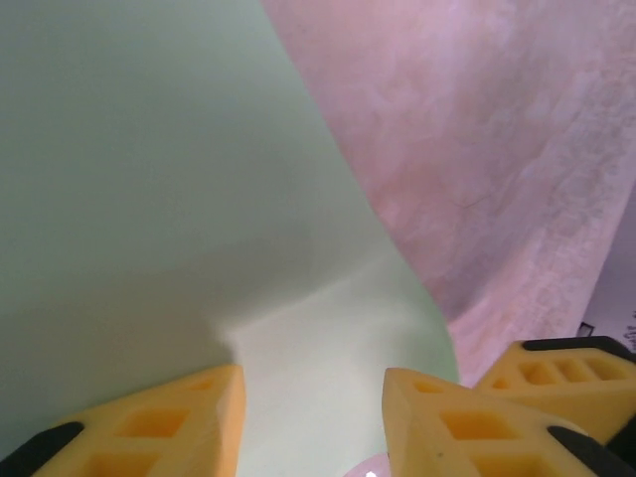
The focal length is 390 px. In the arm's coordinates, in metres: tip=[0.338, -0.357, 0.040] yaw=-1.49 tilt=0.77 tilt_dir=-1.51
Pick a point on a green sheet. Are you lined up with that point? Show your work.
Green sheet: at (189, 226)
Where the gripper would land if it went straight down: (261, 341)
Gap right in the image ≈ -0.015 m
Gap up in the image ≈ 0.039 m
Image right, in the arm's axes = (cos(yaw), sin(yaw)) = (cos(-1.49), sin(-1.49)) = (0.081, -0.997)
Image up, in the arm's axes = (-sin(yaw), cos(yaw)) = (0.997, 0.081)
Move = gap right × image right + gap up × image up = -0.015 × (0.081, -0.997) + 0.039 × (0.997, 0.081) = (0.038, 0.018) m
Goal = tip + move = (0.338, -0.357) + (0.038, 0.018) = (0.376, -0.339) m
Length of the move = √(0.038² + 0.018²) = 0.042 m
Lined up (within 0.02 m)? 0.042 ≥ 0.02, so no
